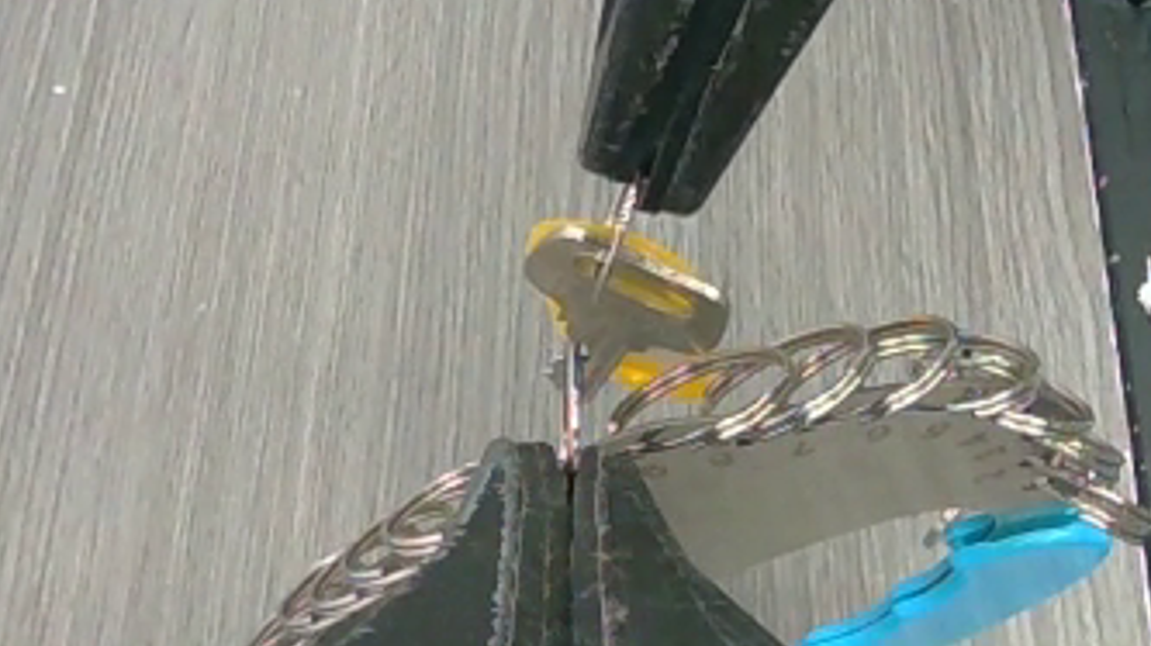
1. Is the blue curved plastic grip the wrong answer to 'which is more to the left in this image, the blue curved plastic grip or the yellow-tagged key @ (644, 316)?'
Yes
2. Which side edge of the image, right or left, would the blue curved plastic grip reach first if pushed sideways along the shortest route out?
Right
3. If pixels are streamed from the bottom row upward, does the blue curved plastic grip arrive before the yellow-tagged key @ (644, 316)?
Yes
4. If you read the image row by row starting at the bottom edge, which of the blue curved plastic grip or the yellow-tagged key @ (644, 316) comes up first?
The blue curved plastic grip
